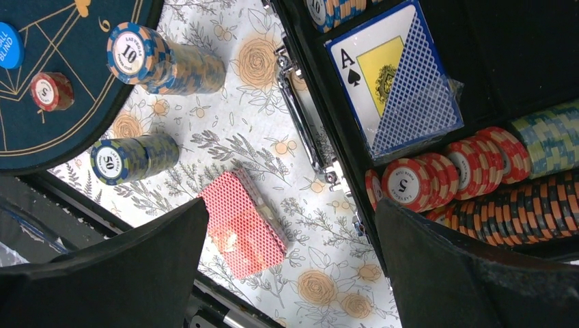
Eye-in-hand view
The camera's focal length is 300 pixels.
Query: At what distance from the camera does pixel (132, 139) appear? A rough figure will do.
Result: Around 263 mm
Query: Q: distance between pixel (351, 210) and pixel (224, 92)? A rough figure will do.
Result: Around 159 mm
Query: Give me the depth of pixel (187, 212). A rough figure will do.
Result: Around 123 mm
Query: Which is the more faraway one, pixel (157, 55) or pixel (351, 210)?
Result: Pixel (351, 210)
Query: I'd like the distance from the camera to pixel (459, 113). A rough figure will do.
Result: Around 195 mm
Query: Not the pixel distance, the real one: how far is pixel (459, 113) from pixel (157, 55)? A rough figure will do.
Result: Around 206 mm
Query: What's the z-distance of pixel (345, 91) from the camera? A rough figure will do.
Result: Around 214 mm
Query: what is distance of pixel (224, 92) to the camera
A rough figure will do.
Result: Around 275 mm
